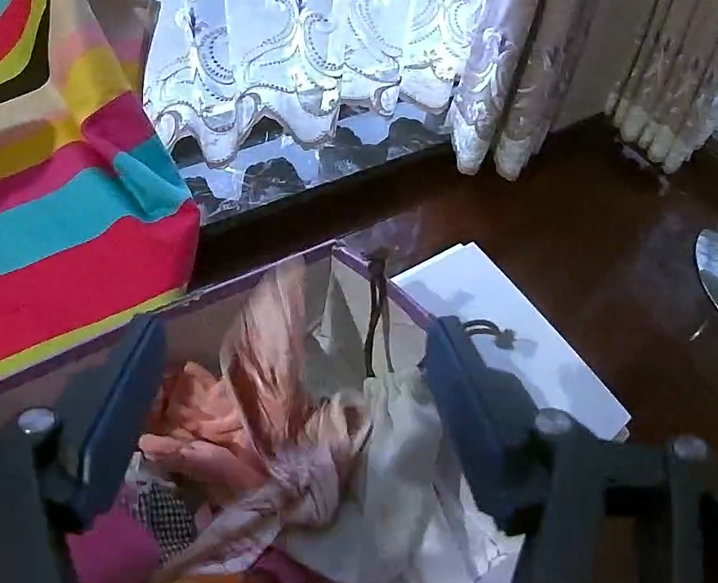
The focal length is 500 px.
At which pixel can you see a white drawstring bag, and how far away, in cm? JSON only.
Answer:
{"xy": [395, 416], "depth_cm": 28.5}

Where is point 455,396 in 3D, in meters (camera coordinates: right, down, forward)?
(0.021, 0.023, 0.106)

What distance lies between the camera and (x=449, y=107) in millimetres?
1203

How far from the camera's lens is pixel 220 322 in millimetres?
315

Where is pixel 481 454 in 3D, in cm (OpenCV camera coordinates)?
(2.3, 3.0, 8.8)

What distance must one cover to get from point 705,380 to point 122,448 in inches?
52.63

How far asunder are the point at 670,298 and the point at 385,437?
47.87 inches

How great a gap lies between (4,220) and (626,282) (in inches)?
51.50

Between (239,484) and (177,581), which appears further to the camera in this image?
(239,484)

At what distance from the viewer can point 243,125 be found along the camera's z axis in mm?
996

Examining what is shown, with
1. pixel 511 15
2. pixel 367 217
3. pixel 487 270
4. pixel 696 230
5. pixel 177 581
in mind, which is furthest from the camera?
pixel 696 230

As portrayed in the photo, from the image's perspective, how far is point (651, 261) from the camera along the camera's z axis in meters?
1.247

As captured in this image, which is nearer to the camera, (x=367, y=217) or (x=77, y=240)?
(x=77, y=240)

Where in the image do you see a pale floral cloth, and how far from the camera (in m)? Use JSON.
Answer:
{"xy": [290, 416], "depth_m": 0.306}

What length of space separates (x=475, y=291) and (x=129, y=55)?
386 mm

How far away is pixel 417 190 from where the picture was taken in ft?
4.169

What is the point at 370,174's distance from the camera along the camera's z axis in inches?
48.18

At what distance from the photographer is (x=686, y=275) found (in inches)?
48.38

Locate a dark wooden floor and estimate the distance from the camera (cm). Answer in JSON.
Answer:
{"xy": [617, 219], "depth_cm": 132.1}

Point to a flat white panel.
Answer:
(519, 325)

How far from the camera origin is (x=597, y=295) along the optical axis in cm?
115.9
